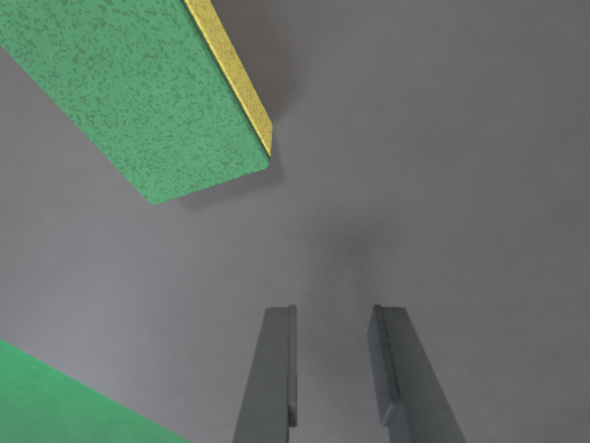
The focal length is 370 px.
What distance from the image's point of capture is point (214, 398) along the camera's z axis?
0.480m

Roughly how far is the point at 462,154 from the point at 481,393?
15.73 inches

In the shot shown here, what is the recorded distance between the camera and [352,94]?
0.176 meters

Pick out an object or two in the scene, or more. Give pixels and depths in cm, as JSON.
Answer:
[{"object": "sponge", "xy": [145, 87], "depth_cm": 13.8}]

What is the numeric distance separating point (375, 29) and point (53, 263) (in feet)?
0.875

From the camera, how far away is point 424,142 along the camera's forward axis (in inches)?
7.73

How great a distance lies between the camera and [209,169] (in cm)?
16.6

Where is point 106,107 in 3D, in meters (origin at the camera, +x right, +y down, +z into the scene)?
(-0.074, -0.045, 0.144)

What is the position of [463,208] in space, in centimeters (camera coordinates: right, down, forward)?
(10.6, -0.8, 23.2)

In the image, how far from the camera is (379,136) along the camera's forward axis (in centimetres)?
19.4

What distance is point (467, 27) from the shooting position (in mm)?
155

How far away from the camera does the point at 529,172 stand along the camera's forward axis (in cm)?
21.1

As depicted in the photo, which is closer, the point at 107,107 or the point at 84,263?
the point at 107,107

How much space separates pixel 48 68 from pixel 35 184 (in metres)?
0.110

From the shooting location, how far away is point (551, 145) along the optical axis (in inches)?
7.80

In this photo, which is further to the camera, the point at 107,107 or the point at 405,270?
the point at 405,270

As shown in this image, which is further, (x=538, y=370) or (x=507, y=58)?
(x=538, y=370)

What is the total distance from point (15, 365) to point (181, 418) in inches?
85.57
